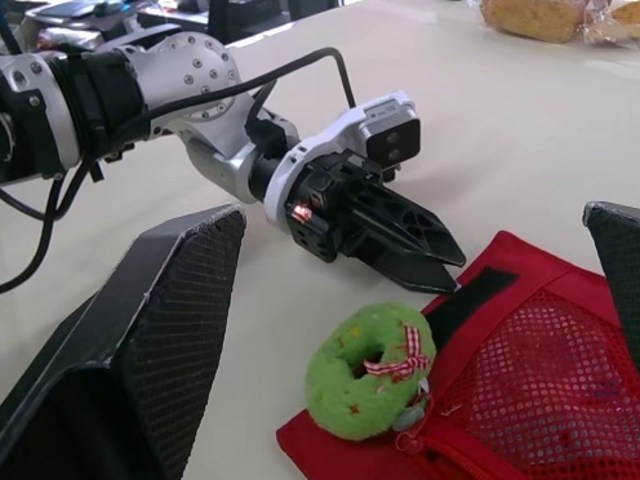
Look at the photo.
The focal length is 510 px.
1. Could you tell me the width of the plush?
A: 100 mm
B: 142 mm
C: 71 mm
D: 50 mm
C
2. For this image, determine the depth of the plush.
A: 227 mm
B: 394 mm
A
